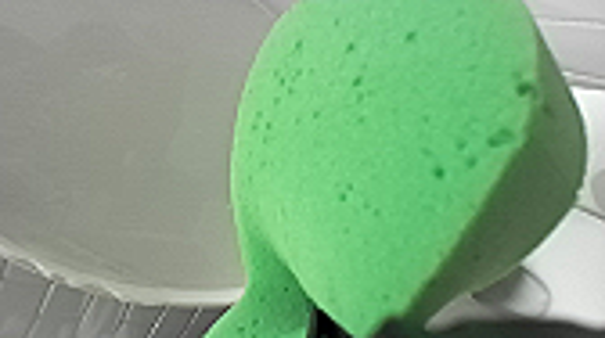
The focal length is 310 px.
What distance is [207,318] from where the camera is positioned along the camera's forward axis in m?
0.81
